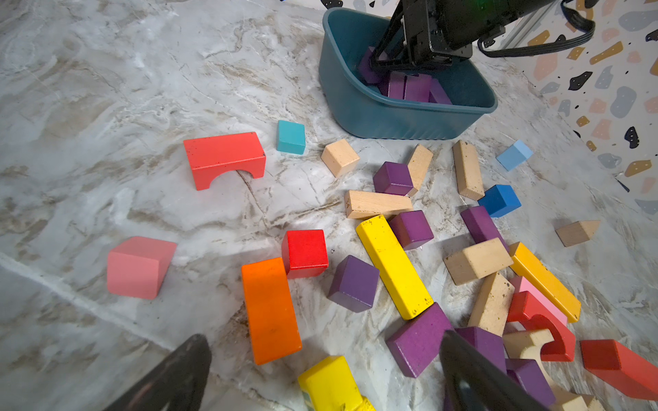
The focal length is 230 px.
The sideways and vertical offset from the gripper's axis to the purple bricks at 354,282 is 22 millimeters right and 41 millimeters down.
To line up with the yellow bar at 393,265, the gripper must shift right.
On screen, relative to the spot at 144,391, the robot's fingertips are higher.
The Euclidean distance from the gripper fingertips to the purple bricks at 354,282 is 88 millimeters.
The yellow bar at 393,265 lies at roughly 208 millimeters from the camera.
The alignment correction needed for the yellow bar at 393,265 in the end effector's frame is 60 millimeters right and 47 millimeters down.
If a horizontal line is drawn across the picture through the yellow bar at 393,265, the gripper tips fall below it.
